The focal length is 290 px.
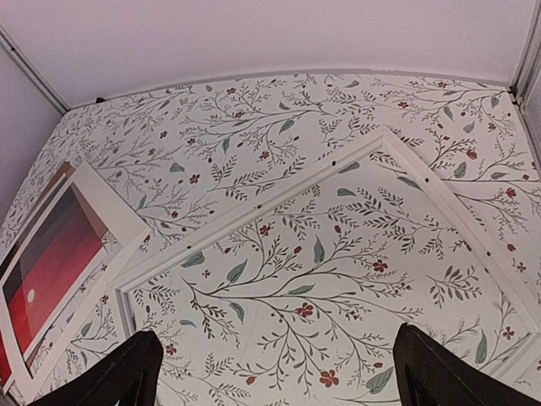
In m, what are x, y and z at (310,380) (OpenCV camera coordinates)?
(0.038, 0.175, 0.244)

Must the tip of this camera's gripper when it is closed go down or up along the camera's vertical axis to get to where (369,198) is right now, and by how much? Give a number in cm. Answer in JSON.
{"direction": "up", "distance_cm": 5.6}

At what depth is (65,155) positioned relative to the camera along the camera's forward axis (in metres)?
0.57

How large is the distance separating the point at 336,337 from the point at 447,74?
44.4cm

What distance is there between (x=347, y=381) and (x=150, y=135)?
497 millimetres

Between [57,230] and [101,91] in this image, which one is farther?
[101,91]

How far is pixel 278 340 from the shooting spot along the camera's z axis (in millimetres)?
273

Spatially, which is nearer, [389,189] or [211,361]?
[211,361]

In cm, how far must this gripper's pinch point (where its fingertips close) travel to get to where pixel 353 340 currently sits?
19.8

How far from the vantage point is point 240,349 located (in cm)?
27.6

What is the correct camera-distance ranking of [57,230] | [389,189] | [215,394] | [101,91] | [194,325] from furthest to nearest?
[101,91], [57,230], [389,189], [194,325], [215,394]

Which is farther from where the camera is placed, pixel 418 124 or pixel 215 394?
pixel 418 124

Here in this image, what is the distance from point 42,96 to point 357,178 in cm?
93.0

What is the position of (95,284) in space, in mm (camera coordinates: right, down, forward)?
(-264, 124, 363)

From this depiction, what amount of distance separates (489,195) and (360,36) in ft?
1.03

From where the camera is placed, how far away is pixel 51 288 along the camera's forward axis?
14.97 inches

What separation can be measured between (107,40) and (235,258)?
55.5 centimetres

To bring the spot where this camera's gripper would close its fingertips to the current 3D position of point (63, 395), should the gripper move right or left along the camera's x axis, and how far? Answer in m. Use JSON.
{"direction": "left", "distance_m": 0.055}

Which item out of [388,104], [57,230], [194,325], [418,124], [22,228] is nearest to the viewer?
[194,325]

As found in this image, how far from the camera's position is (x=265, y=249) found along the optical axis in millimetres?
328

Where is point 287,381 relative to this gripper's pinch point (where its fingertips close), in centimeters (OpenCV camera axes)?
(1.4, 12.7, 15.5)

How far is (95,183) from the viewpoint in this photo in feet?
1.56

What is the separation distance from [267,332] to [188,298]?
0.10m

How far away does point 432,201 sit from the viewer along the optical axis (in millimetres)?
302

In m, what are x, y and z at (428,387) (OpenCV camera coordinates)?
(0.053, 0.063, 0.073)

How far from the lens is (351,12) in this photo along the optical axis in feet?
1.23

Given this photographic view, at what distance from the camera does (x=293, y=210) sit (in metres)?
0.34
